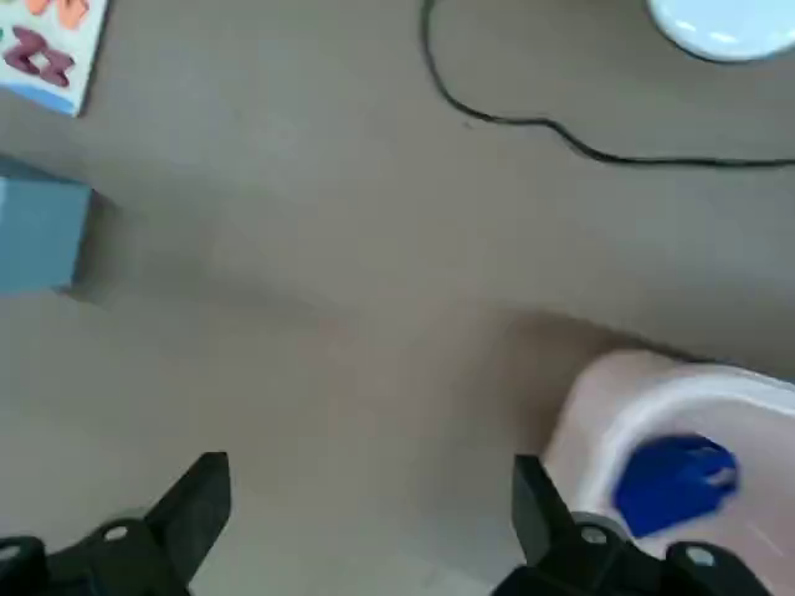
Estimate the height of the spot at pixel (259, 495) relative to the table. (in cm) 0.0 cm.
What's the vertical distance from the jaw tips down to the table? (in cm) 24.8 cm.
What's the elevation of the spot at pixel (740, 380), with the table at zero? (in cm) 14.0 cm.
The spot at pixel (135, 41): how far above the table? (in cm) 0.0 cm.
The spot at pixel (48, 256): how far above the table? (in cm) 3.0 cm.
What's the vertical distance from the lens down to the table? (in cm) 39.1 cm.
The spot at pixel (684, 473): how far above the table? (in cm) 1.7 cm.
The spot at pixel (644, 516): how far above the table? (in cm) 2.0 cm.
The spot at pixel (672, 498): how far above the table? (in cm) 1.9 cm.
